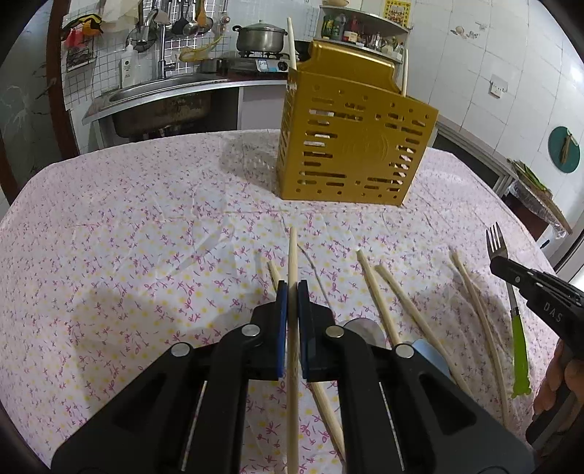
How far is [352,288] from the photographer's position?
6.55 inches

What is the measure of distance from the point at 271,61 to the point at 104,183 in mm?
951

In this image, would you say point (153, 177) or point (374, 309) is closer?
point (374, 309)

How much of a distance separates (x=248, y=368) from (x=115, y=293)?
13.9 cm

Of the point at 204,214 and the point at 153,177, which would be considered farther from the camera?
the point at 153,177

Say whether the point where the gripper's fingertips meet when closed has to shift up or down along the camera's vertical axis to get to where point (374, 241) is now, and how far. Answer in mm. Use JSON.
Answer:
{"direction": "up", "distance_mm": 26}

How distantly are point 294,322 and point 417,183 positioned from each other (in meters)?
0.31

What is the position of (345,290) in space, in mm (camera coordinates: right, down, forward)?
(41, 44, 165)

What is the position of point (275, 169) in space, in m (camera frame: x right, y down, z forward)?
(-0.020, -0.077, 0.271)

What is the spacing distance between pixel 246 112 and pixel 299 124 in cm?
88.1

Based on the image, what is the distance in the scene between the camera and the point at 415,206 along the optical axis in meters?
0.27

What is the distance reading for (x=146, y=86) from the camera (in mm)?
727

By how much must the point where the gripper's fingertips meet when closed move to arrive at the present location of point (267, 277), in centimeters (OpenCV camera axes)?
(-1.8, -0.2, 3.3)

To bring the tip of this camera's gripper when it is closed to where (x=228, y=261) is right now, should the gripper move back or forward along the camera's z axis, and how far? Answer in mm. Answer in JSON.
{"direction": "forward", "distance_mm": 38}

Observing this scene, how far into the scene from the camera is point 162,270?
152 millimetres

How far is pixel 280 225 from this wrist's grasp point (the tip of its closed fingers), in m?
0.08

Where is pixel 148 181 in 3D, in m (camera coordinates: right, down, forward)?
(-0.169, -0.060, 0.223)

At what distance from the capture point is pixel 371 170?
0.22 meters

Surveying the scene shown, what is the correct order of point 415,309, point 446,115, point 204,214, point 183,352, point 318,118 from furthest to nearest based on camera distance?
point 446,115, point 204,214, point 318,118, point 415,309, point 183,352

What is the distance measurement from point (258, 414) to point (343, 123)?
22.7cm

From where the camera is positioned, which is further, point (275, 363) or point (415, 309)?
point (415, 309)

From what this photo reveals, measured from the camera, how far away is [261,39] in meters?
0.79

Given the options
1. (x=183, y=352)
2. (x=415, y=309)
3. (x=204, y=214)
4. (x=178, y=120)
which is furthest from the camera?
(x=178, y=120)

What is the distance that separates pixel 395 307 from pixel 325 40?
6.399 feet

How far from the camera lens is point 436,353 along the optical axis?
4.90 inches

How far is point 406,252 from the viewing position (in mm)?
202

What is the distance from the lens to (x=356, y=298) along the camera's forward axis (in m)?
0.16
